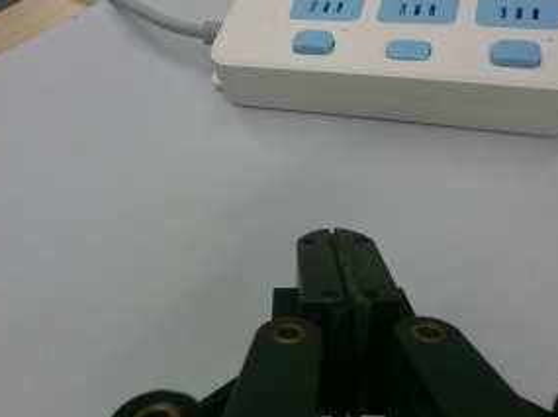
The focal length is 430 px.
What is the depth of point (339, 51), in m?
0.187
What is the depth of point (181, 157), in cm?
21.4
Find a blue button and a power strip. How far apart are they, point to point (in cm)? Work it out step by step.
Blue button: pixel (517, 53), depth ~ 16.7 cm
Power strip: pixel (480, 63), depth ~ 17.1 cm
Offset across the image ~ 1.3 cm
Depth offset = 17.1 - 16.7 = 0.4 cm
Total distance = sqrt(offset across the image**2 + depth offset**2) = sqrt(1.3**2 + 0.4**2) = 1.4 cm
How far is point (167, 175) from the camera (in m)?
0.211
